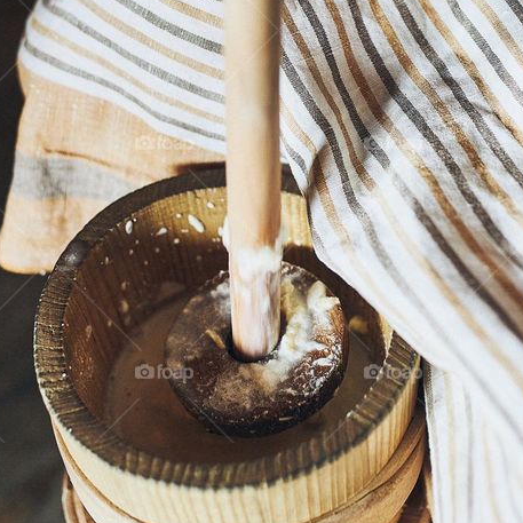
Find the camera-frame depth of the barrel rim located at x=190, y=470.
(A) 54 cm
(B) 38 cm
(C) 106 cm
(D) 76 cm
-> D
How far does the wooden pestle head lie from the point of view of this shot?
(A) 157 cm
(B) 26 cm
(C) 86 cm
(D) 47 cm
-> C
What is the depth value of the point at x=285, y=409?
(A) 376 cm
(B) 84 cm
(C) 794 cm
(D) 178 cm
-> B
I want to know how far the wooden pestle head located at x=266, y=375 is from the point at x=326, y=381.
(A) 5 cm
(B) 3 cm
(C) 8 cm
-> B
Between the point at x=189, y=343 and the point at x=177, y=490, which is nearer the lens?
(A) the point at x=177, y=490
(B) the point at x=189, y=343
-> A
